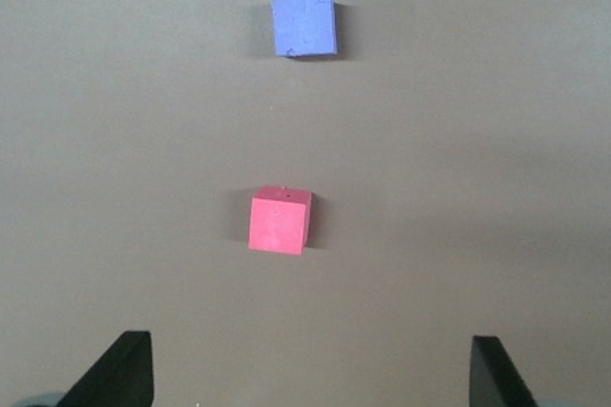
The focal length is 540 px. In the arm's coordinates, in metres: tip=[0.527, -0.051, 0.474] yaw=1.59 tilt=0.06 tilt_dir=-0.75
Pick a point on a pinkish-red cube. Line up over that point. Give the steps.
Pinkish-red cube: at (279, 220)
Going straight down, the gripper lands at: (353, 162)
Error right in the image ≈ -0.081 m
Error up in the image ≈ -0.056 m
Image right, in the arm's axes = (cos(yaw), sin(yaw)) = (cos(1.59), sin(1.59)) = (-0.019, 1.000)
Image up, in the arm's axes = (-sin(yaw), cos(yaw)) = (-1.000, -0.019)
Move = error right * image right + error up * image up = -0.081 * (-0.019, 1.000) + (-0.056) * (-1.000, -0.019) = (0.058, -0.080) m
New position = tip + move = (0.527, -0.051) + (0.058, -0.080) = (0.585, -0.131) m
Length of the move = sqrt(0.058^2 + (-0.080)^2) = 0.099 m
Lined up to begin with (within 0.02 m)? 0.099 >= 0.02, so no
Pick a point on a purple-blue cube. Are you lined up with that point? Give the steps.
Purple-blue cube: at (306, 28)
Going straight down, the gripper lands at: (353, 162)
Error right in the image ≈ -0.044 m
Error up in the image ≈ 0.149 m
Image right, in the arm's axes = (cos(yaw), sin(yaw)) = (cos(1.59), sin(1.59)) = (-0.019, 1.000)
Image up, in the arm's axes = (-sin(yaw), cos(yaw)) = (-1.000, -0.019)
Move = error right * image right + error up * image up = -0.044 * (-0.019, 1.000) + 0.149 * (-1.000, -0.019) = (-0.148, -0.047) m
New position = tip + move = (0.527, -0.051) + (-0.148, -0.047) = (0.379, -0.098) m
Length of the move = sqrt((-0.148)^2 + (-0.047)^2) = 0.155 m
Lined up (within 0.02 m)? 0.155 >= 0.02, so no
